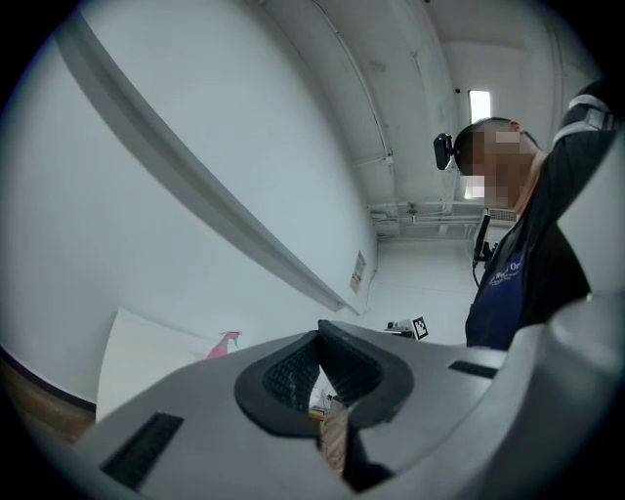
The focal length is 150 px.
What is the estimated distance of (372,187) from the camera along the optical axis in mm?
2259

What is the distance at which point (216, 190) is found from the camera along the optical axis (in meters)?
0.701

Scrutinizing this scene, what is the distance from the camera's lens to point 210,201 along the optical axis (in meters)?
0.731

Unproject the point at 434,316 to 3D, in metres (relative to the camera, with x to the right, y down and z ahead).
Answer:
(1.948, 1.109, 1.912)

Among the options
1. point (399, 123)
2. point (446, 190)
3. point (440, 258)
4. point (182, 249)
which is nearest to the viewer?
point (182, 249)

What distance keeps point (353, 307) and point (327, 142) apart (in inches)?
88.14

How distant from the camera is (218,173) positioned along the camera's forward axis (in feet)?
1.952

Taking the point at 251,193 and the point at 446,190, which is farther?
the point at 446,190

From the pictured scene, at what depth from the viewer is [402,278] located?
2565 millimetres

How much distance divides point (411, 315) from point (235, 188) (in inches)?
113.13

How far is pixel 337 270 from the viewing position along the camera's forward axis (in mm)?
1645

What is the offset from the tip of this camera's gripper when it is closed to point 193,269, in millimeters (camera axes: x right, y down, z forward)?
(-673, 53, 560)

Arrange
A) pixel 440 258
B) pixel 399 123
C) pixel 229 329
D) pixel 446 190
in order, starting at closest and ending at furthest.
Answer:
pixel 229 329 < pixel 399 123 < pixel 446 190 < pixel 440 258

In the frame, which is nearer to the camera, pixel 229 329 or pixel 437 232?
pixel 229 329

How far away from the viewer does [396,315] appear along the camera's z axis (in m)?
2.229

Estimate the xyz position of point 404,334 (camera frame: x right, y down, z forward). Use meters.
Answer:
(0.227, 0.216, 0.310)

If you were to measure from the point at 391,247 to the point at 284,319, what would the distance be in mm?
2771

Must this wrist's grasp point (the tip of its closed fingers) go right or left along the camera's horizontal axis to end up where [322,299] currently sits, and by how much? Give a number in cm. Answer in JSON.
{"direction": "right", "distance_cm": 8.3}

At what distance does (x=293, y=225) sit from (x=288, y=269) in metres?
0.428

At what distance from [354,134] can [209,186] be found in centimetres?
189.2

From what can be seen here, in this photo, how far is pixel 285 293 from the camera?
49.34 inches

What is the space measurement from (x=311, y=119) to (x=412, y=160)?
164.2 centimetres

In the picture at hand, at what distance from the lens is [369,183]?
2.217 meters

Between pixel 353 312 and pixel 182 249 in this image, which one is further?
pixel 353 312

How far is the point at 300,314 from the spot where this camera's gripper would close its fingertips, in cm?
145.4

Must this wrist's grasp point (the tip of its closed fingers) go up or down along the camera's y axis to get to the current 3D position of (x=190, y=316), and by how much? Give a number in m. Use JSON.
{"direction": "down", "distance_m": 0.323}

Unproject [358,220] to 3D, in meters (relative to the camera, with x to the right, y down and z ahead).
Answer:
(0.661, -0.448, 2.167)
